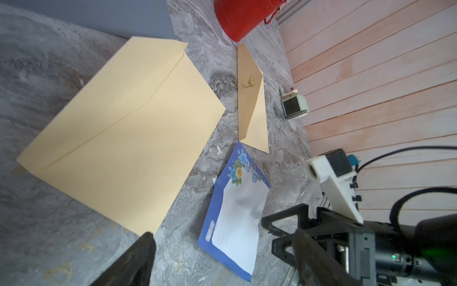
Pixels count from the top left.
- How far are the gripper fingertips from the gold deer emblem?
Options: 18 cm | 12 cm | 8 cm | 28 cm
- 28 cm
- What is the projected distance from the fingertips to the narrow yellow envelope along the approach direction?
Options: 33 cm | 23 cm | 46 cm | 64 cm
- 23 cm
- Operator question: how far should I jog the arm left/right and up/down to center on the narrow yellow envelope?
Options: right 5 cm, then up 1 cm | left 5 cm, then up 1 cm
- right 5 cm, then up 1 cm
